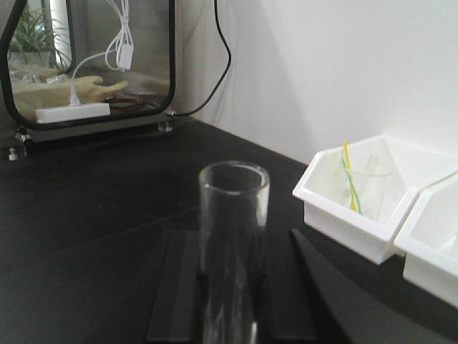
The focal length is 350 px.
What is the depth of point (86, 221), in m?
0.578
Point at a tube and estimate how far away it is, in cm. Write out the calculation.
Pixel: (234, 193)
Edge pixels: (199, 252), (262, 252)
Size in pixels = 262 - 199 = 63 px
Physical size ≈ 1.7 cm
Distance = focal length * physical size / size in pixels = 350 * 1.7 / 63 = 9.4 cm
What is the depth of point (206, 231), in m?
0.099
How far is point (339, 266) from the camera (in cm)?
49.6
